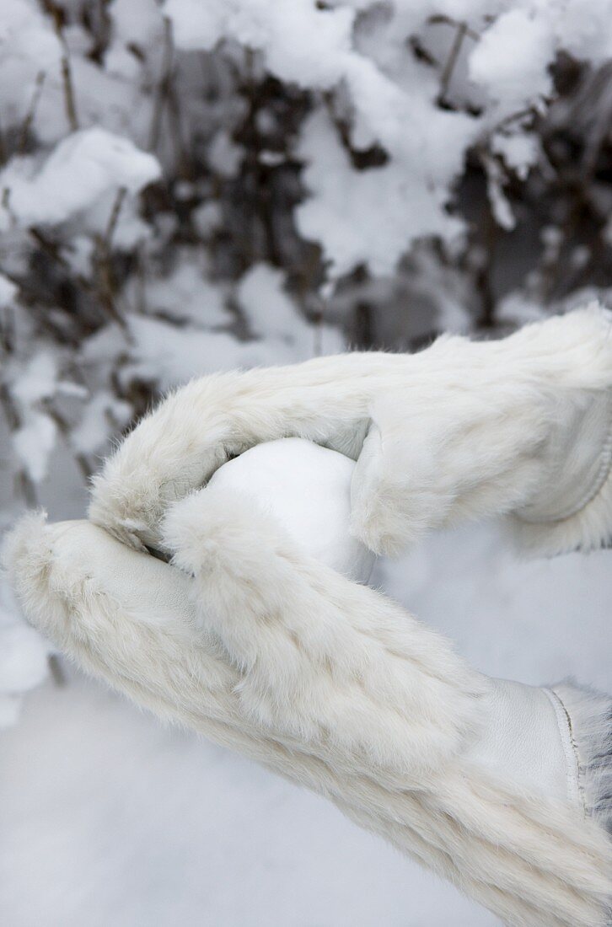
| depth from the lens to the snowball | 43.9 centimetres. |
